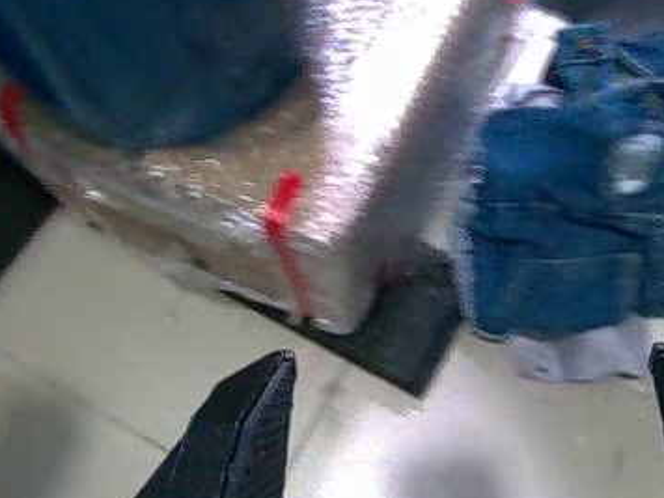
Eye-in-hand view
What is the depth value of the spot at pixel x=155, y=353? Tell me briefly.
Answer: Somewhere near 78.0 centimetres.
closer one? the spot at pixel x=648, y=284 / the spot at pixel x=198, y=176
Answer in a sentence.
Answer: The spot at pixel x=198, y=176 is nearer the lens.
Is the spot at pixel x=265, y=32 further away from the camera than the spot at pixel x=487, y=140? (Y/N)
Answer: N
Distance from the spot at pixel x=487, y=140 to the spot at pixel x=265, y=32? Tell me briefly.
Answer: 29.9 centimetres
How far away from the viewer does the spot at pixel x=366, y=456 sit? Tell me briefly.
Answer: 73.2 centimetres or so.
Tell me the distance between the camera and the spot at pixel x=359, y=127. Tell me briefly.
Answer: Somewhere near 54.2 centimetres.
